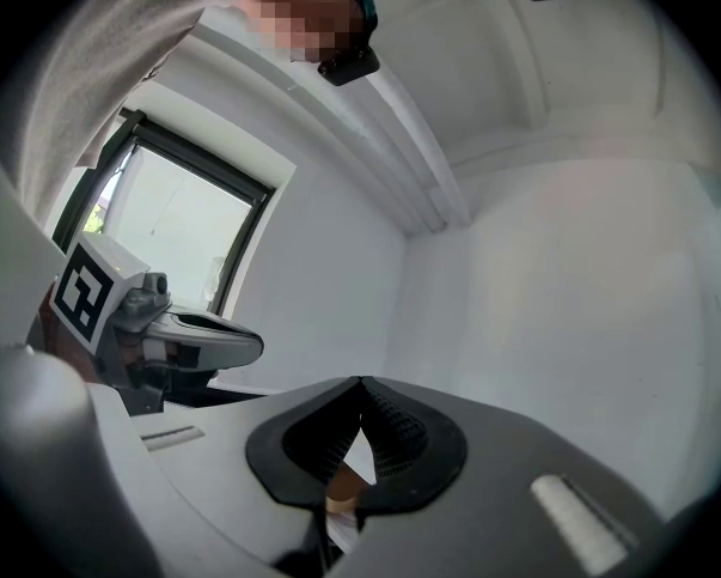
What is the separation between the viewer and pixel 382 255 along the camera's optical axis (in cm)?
119.4

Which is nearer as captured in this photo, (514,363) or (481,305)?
(514,363)

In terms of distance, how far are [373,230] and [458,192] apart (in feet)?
1.804

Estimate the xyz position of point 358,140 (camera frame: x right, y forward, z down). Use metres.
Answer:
(-0.011, 0.720, -0.707)

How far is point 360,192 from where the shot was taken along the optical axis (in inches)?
40.49

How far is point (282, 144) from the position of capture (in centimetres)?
66.2

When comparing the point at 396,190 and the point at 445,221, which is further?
the point at 445,221

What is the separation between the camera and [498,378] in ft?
2.311

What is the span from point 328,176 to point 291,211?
311mm

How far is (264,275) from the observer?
2.187 feet

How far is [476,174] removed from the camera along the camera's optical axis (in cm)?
109.5

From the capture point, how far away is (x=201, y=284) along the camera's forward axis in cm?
88.9

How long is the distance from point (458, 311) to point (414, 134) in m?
0.925

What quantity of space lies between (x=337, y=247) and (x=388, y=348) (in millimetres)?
777

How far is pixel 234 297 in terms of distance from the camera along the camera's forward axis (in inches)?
24.62

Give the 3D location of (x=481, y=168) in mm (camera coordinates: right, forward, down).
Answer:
(919, 1075, -920)

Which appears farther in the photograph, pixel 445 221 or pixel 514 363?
pixel 445 221

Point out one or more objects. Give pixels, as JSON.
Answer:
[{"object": "window", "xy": [179, 231]}]
